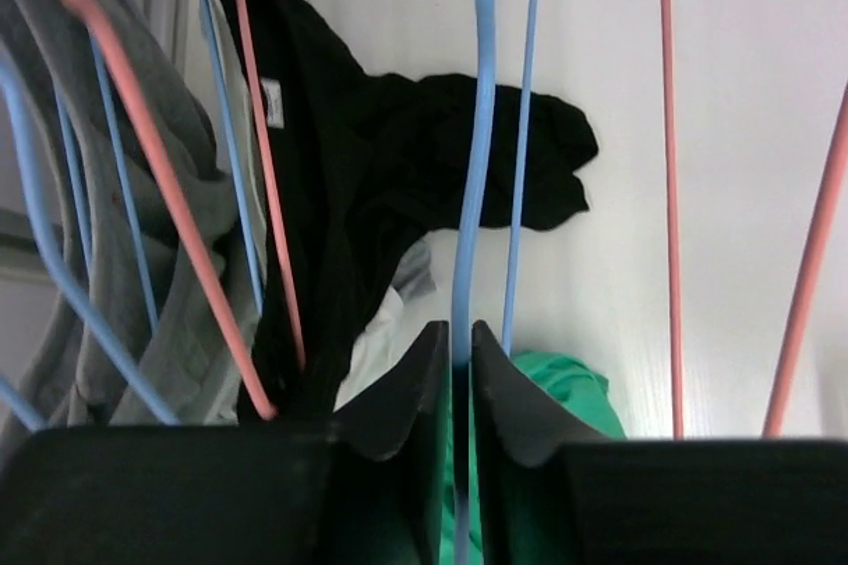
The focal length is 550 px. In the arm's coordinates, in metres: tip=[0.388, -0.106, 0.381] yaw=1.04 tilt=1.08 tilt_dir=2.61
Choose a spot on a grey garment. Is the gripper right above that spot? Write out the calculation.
Grey garment: at (35, 18)
Where the gripper would land: (461, 364)
Error right in the picture: about -0.165 m
Error up in the picture: about 0.126 m
Picture right, in the arm's axes = (cos(yaw), sin(yaw)) = (cos(1.04), sin(1.04)) = (0.506, 0.862)
Picture up, in the arm's axes = (-sin(yaw), cos(yaw)) = (-0.862, 0.506)
Move = error right * picture right + error up * picture up = -0.165 * (0.506, 0.862) + 0.126 * (-0.862, 0.506) = (-0.192, -0.078) m
Goal = tip + move = (0.388, -0.106) + (-0.192, -0.078) = (0.196, -0.184) m
Distance to move = sqrt((-0.192)^2 + (-0.078)^2) = 0.207 m
Lined up (within 0.02 m)? 0.207 >= 0.02, so no
